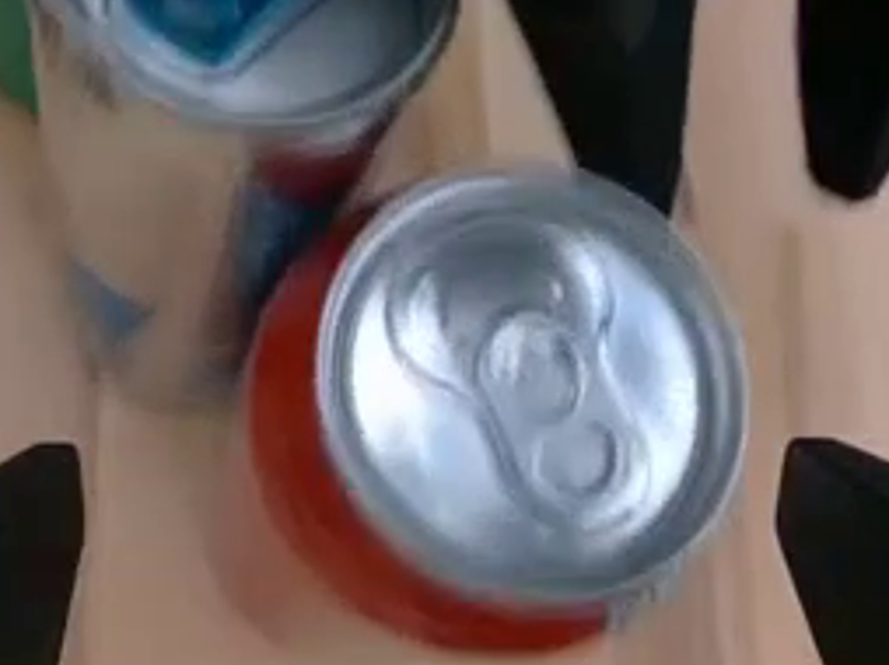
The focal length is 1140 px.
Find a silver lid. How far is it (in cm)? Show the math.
Position in the image: (505, 407)
Edge pixels: (530, 166), (530, 617)
Size in pixels = 617 - 166 = 451 px
Real size: about 5.5 cm
Depth = focal length * real size / size in pixels = 1140 * 5.5 / 451 = 13.9 cm
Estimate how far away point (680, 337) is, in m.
0.142
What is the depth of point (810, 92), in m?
0.182
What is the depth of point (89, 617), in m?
0.234
